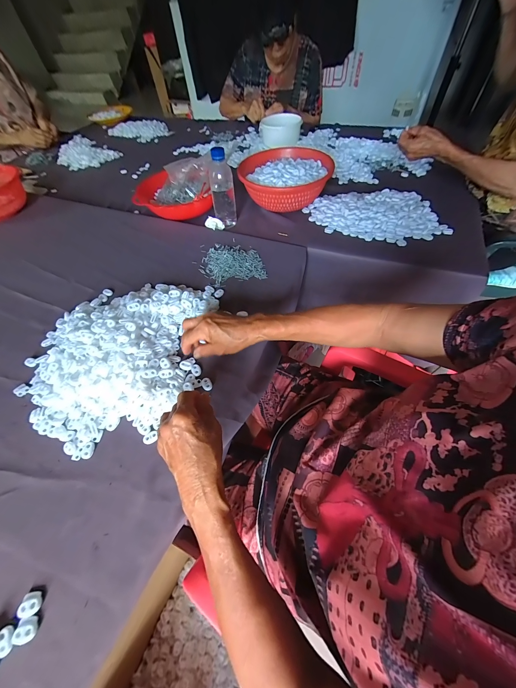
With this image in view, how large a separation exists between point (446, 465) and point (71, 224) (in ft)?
3.141

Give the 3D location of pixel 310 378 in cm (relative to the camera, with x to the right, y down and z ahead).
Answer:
(10.8, 7.1, 51.0)

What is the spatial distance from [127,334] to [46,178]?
3.473 ft

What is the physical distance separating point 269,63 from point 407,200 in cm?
93.9

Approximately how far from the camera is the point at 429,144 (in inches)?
25.20

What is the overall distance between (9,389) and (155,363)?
10.15 inches

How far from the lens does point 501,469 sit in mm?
165

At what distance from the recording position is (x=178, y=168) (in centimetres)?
64.1

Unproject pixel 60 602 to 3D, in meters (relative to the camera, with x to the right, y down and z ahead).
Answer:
(-0.217, 0.284, 0.271)

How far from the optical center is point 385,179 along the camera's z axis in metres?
0.812

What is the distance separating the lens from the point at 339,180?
82.5 centimetres

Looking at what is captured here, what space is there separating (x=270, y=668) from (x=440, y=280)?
2.241 feet

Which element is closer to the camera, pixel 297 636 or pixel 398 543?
pixel 398 543

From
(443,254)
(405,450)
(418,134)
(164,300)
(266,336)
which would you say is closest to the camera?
(405,450)

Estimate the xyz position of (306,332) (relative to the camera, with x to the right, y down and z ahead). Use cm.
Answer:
(7.4, -1.7, 38.2)

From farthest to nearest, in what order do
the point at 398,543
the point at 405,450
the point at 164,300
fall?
1. the point at 164,300
2. the point at 405,450
3. the point at 398,543

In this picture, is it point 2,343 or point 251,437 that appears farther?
point 251,437

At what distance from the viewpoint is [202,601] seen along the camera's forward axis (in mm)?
285

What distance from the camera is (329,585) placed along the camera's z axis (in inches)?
8.26

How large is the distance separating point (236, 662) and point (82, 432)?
31.9 centimetres

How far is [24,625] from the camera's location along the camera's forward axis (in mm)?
259

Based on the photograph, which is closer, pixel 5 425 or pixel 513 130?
pixel 5 425

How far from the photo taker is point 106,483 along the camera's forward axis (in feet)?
1.105
